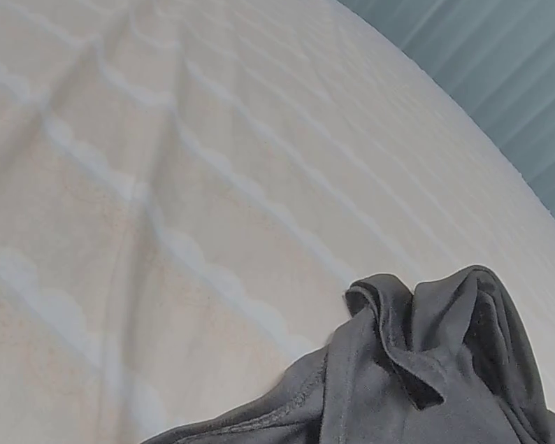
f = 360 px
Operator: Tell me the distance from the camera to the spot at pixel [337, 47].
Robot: 0.654 meters
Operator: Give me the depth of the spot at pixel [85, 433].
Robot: 0.101 meters
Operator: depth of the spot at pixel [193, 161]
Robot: 0.231 meters
